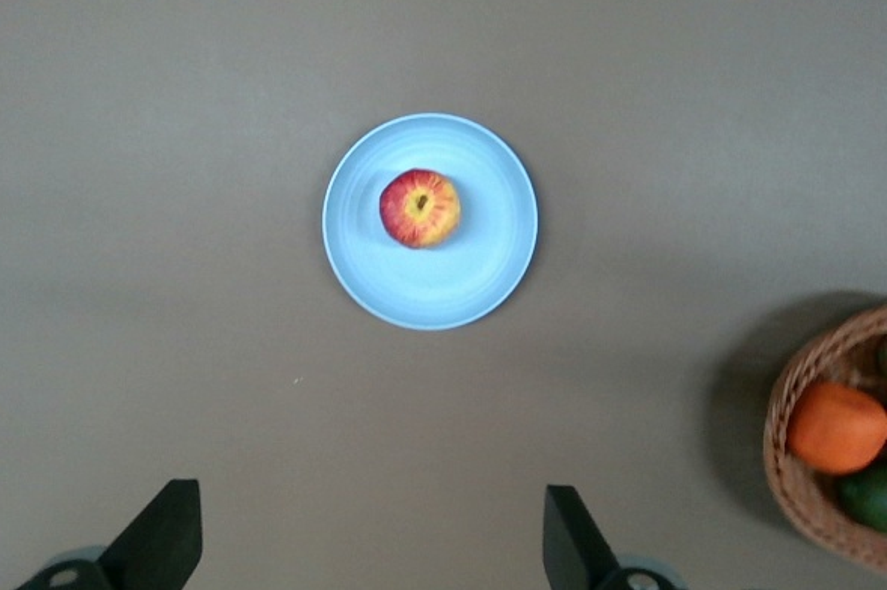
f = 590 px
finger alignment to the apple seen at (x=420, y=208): 1.9 centimetres right; 10.9 centimetres up
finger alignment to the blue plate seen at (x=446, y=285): 4.5 centimetres right; 3.9 centimetres up
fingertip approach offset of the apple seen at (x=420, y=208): 34.8 centimetres
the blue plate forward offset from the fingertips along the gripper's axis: 40.6 centimetres
